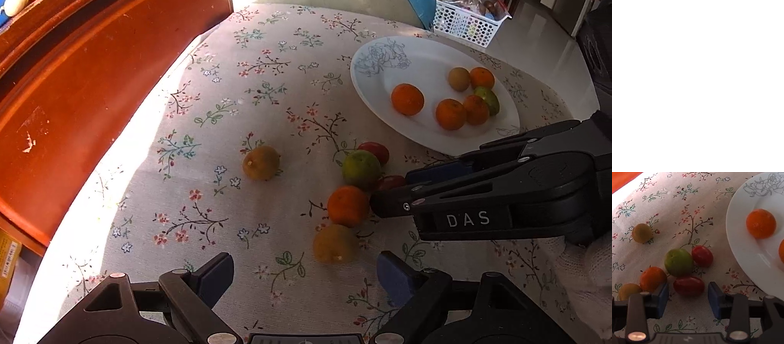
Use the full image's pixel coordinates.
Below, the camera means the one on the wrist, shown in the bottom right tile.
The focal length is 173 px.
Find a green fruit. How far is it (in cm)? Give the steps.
Pixel: (678, 262)
Endpoints: (664, 262), (693, 262)
Span in the image = 693 - 664 = 29 px
Real span ≈ 3.0 cm
Distance = focal length × real span / span in the image = 173 × 3.0 / 29 = 17.9 cm
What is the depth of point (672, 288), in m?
0.179
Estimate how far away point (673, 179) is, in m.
0.293
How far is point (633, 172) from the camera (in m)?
0.337
